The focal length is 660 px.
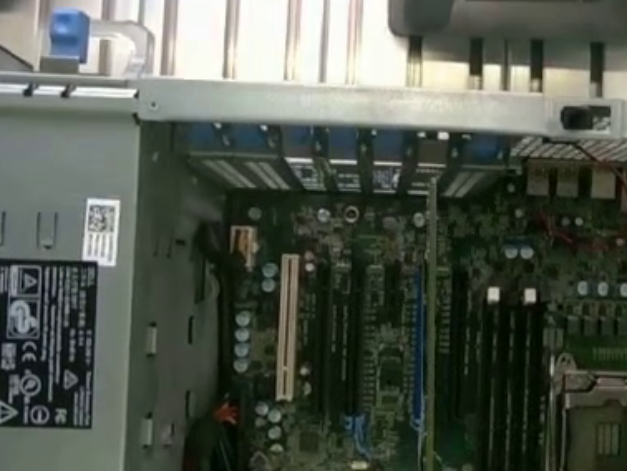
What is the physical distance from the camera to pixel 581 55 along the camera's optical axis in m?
0.416

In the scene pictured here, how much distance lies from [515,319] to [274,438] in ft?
0.534

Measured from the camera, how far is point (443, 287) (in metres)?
0.393

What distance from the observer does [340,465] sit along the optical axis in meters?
0.389

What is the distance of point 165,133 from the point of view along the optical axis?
29.1 centimetres

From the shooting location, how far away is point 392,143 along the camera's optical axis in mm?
286

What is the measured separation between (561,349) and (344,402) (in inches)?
5.38

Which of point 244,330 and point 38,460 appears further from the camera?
point 244,330

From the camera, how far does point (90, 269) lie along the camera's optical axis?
26.2 centimetres

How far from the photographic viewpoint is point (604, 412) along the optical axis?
37.3 cm

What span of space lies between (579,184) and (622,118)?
13.8 cm

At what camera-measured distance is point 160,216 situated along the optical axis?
11.46 inches

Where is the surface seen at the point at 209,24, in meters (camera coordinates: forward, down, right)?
(0.437, -0.135, -0.065)

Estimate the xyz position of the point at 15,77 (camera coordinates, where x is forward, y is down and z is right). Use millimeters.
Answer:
(270, -61, -113)

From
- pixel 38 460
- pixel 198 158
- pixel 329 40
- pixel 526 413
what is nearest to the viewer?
pixel 38 460

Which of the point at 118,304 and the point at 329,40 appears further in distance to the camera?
the point at 329,40

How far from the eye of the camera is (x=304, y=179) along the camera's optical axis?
0.362m

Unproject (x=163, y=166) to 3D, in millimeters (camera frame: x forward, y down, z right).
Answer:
(292, -29, -63)

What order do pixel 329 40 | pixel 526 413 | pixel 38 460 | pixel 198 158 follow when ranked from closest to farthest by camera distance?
pixel 38 460
pixel 198 158
pixel 526 413
pixel 329 40

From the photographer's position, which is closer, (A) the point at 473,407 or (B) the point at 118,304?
(B) the point at 118,304

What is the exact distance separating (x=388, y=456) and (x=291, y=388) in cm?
7.4

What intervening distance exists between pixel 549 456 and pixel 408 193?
0.182 metres

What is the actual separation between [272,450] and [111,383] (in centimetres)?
16.2
